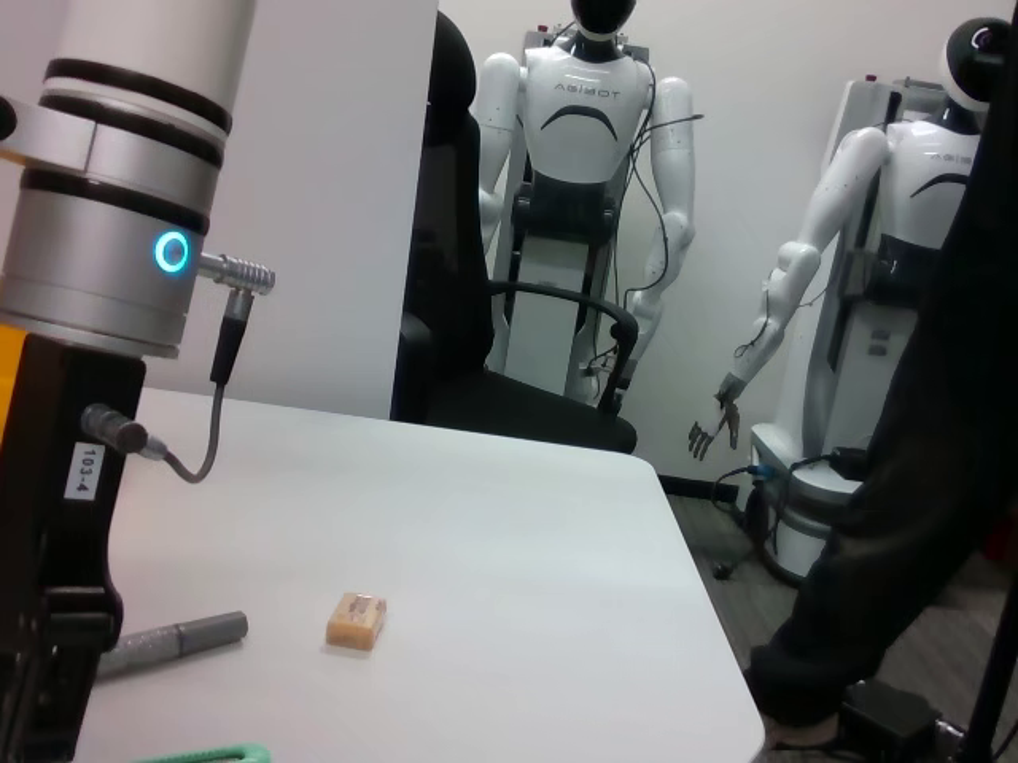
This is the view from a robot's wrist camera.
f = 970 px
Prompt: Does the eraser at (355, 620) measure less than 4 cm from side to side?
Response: Yes.

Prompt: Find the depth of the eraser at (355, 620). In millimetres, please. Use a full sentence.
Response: The range from the camera to the eraser at (355, 620) is 459 mm.

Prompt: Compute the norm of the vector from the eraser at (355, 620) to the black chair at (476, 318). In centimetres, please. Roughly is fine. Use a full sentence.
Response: The straight-line distance between the eraser at (355, 620) and the black chair at (476, 318) is 163 cm.

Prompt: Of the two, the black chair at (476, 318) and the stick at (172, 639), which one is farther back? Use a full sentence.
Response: Of the black chair at (476, 318) and the stick at (172, 639), the more distant from the viewpoint is the black chair.

